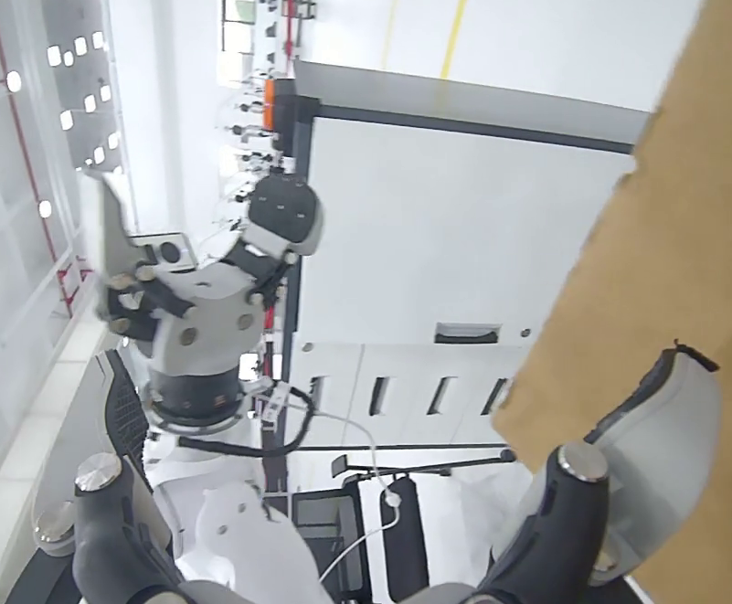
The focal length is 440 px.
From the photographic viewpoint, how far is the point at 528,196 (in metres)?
0.709

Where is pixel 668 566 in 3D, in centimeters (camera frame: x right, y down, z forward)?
(23.3, 20.6, 34.8)

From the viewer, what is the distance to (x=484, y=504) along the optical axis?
1.895m

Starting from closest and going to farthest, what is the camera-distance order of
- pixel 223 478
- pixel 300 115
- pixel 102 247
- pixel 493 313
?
pixel 102 247, pixel 223 478, pixel 300 115, pixel 493 313

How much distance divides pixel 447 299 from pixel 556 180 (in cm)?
25.4

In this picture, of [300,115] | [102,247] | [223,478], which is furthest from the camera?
[300,115]

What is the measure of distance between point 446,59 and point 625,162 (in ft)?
6.056

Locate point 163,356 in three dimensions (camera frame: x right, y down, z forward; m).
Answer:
(-0.111, 0.033, 0.233)

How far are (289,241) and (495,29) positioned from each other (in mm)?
1974

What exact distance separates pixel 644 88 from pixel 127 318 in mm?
1379

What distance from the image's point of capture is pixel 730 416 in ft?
1.023

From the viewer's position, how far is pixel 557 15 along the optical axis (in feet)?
4.835

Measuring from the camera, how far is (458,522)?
2075 mm

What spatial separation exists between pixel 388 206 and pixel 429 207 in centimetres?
6.5

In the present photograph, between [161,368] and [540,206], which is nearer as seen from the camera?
[161,368]

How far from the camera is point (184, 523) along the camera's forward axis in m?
0.289

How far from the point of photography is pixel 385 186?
2.100 ft

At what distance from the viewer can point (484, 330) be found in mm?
832

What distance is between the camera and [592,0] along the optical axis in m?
1.325

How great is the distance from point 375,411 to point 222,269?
0.697m

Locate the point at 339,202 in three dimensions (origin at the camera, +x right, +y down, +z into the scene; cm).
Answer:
(-4.0, -13.1, 63.3)

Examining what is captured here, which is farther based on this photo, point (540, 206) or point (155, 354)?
point (540, 206)

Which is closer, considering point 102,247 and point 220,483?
point 102,247
